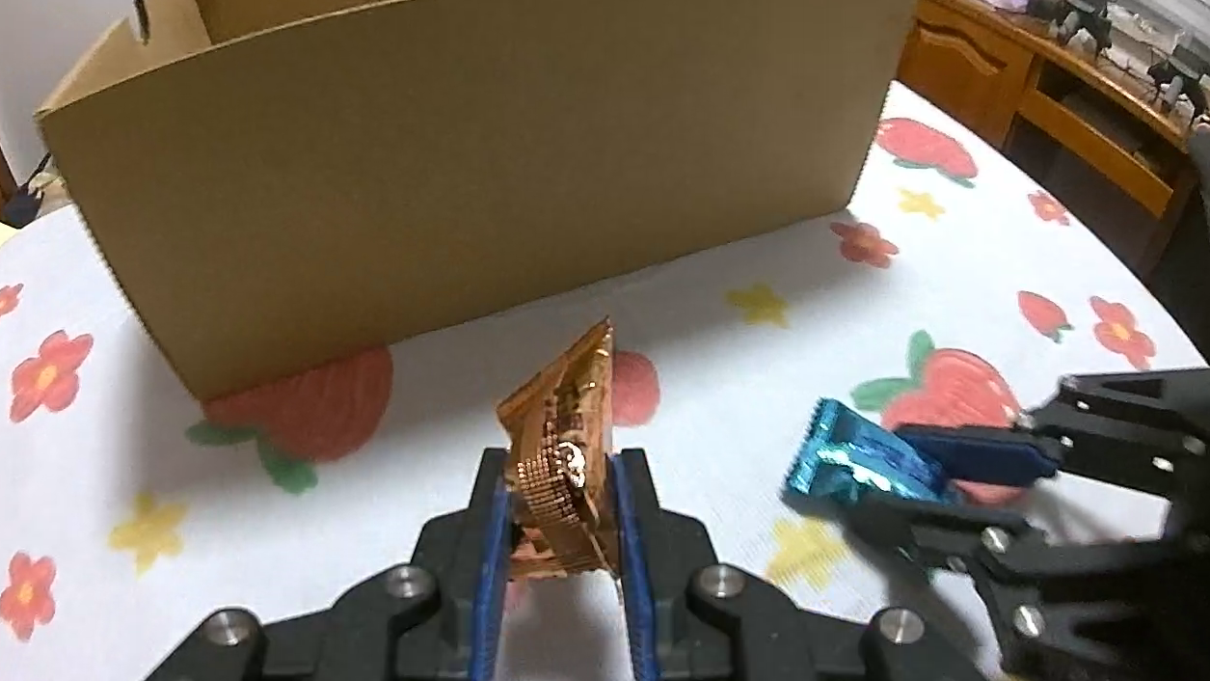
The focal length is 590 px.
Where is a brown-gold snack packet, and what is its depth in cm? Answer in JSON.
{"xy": [558, 421], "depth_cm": 12.1}
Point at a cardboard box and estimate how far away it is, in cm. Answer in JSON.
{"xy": [355, 128], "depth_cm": 14.4}
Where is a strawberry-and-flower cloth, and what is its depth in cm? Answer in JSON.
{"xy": [87, 511], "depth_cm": 15.2}
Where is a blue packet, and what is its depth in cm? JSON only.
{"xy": [847, 455], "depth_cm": 16.1}
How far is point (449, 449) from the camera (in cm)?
18.1
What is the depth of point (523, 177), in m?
0.179
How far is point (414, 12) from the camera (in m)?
0.127
